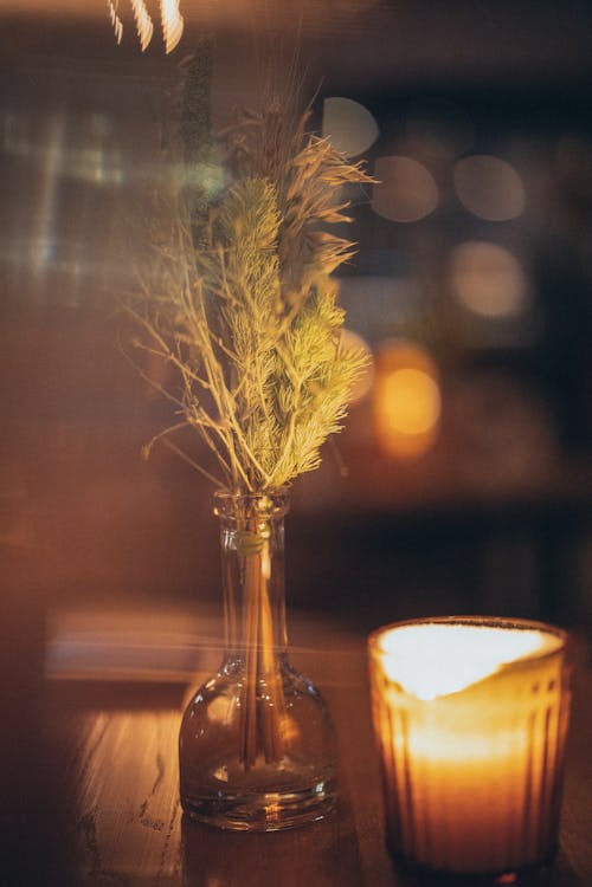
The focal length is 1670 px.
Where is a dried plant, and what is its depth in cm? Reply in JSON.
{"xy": [253, 336], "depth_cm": 63.4}
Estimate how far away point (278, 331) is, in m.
0.629
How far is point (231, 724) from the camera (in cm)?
62.8
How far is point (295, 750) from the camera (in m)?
0.630
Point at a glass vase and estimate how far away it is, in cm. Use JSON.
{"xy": [255, 693], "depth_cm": 62.9}
